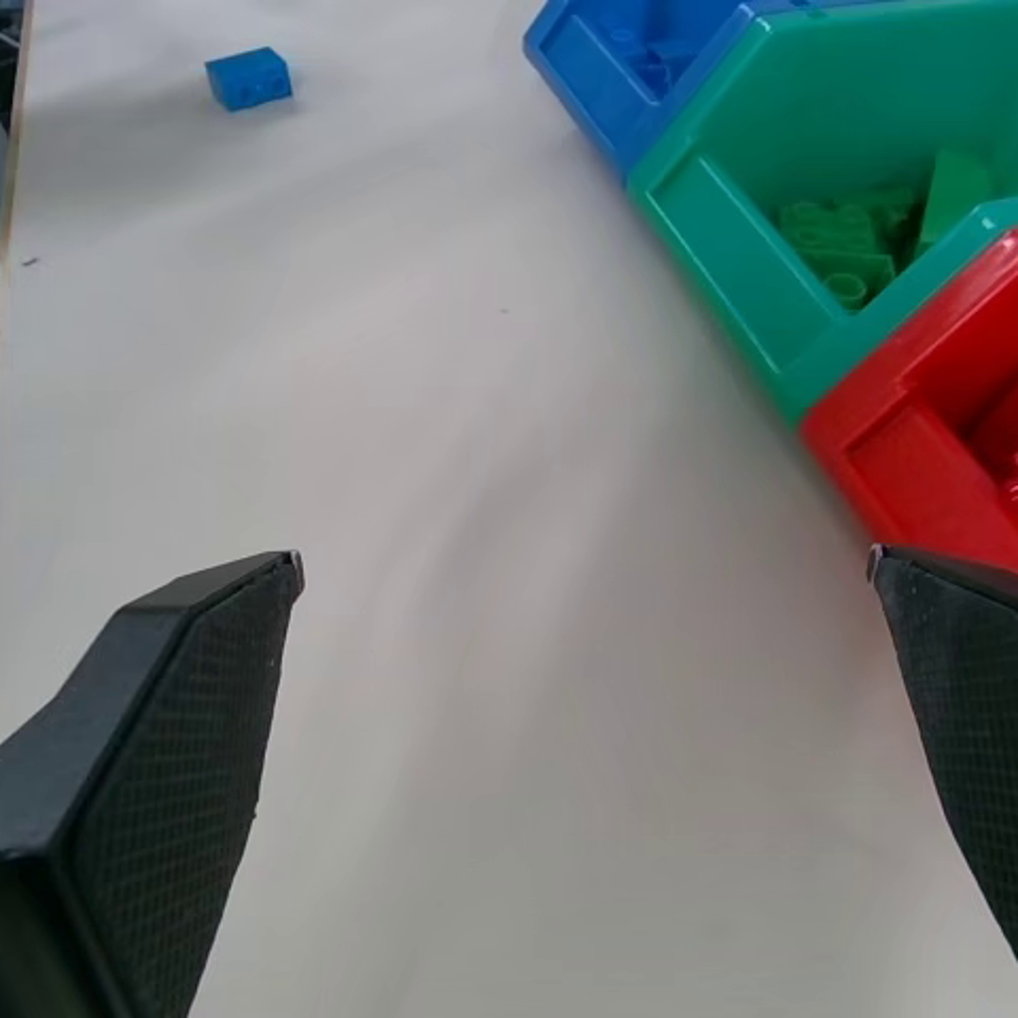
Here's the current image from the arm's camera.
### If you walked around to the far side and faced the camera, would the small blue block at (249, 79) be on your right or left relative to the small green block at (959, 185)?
right

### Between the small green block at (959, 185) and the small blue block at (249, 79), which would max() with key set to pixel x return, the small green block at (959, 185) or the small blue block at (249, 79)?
the small green block

